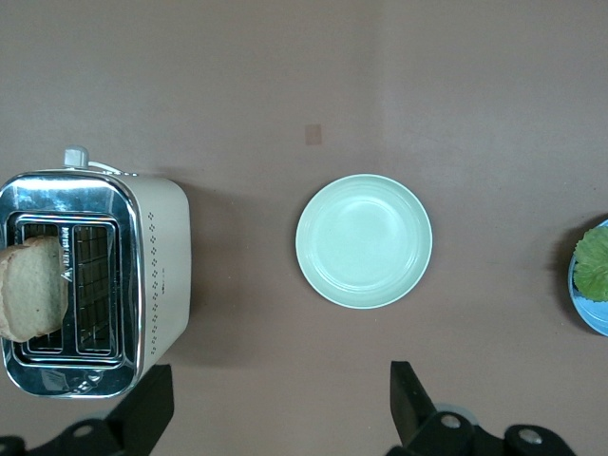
**Question:** From the wrist camera's view, which side of the toaster faces toward the gripper: left or right?
**Answer:** Right.

**Question:** Annotating this image, I draw a line starting at the toaster and ending at the gripper. Does it head left or right?
**Answer:** Right.

